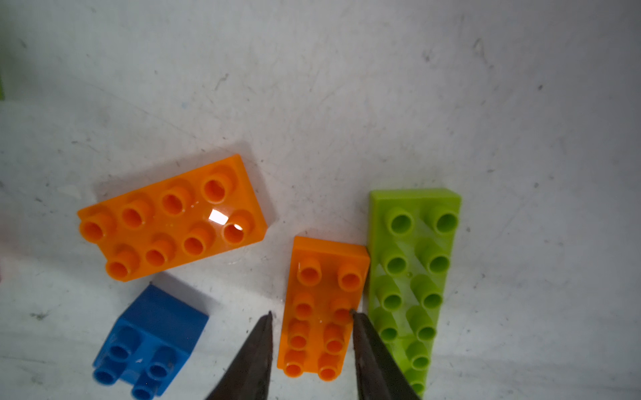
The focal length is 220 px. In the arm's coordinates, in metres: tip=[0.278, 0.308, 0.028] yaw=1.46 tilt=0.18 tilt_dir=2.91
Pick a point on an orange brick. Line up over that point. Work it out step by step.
Orange brick: pixel (323, 342)
Spot straight below the gripper: (316, 322)
Gap right in the picture ≈ 0.003 m
Gap up in the picture ≈ -0.010 m
Picture right, in the arm's axes = (cos(yaw), sin(yaw)) = (cos(1.46), sin(1.46)) = (0.111, 0.994)
Picture up, in the arm's axes = (-sin(yaw), cos(yaw)) = (-0.994, 0.111)
Move = gap right × picture right + gap up × picture up = 0.003 × (0.111, 0.994) + (-0.010) × (-0.994, 0.111) = (0.010, 0.002) m
Target = tip + move = (0.278, 0.308) + (0.010, 0.002) = (0.288, 0.310) m
Distance to move = √(0.010² + 0.002²) = 0.010 m
Already lined up (within 0.02 m)? 0.010 < 0.02, so yes
